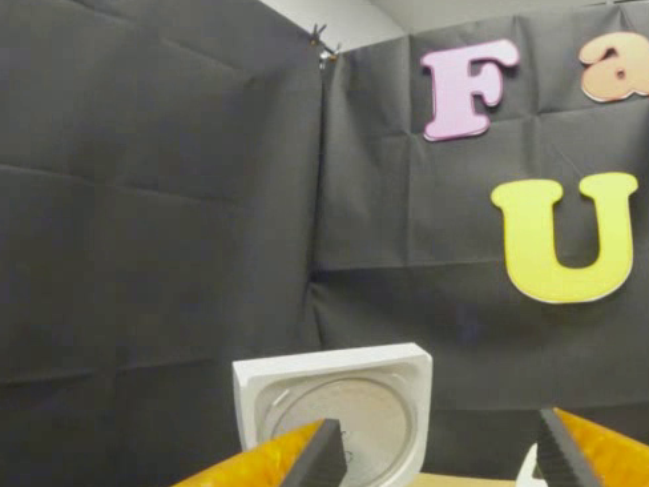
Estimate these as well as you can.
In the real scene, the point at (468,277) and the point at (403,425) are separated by 54.8cm, point to point.
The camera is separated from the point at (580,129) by 87.4cm.
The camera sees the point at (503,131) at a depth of 100.9cm.
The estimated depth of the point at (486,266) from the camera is 95.5cm.
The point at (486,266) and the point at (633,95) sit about 63.9cm from each other.
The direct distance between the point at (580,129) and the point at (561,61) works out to 26.2cm.
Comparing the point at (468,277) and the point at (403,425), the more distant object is the point at (468,277).
